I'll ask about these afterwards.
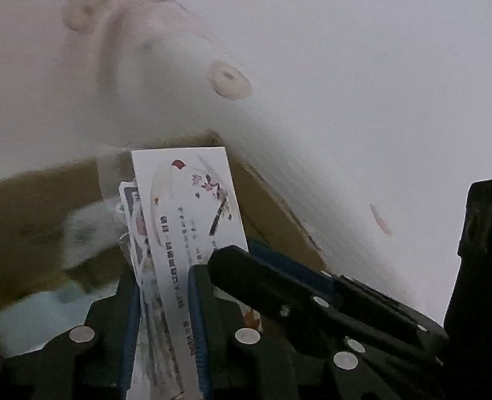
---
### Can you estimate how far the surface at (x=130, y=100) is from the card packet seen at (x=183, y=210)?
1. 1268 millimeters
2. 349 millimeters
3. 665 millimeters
2

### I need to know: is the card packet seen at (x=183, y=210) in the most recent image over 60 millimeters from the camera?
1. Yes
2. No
1

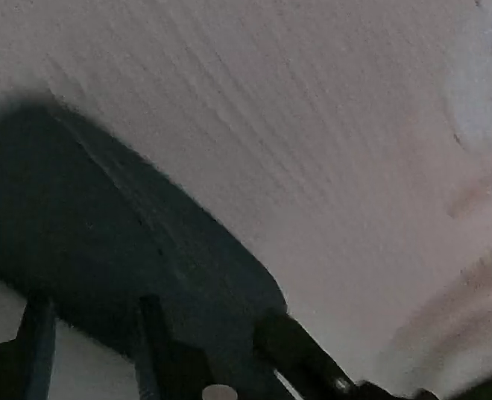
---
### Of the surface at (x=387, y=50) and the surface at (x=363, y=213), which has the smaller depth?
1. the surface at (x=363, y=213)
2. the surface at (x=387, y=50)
2

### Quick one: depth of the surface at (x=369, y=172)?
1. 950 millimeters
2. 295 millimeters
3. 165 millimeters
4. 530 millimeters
2

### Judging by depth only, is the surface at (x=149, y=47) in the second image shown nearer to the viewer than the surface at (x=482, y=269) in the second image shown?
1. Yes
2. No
1

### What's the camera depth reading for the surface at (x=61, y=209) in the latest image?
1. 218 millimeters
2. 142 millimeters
2

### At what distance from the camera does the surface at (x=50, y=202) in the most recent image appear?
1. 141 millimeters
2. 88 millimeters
1

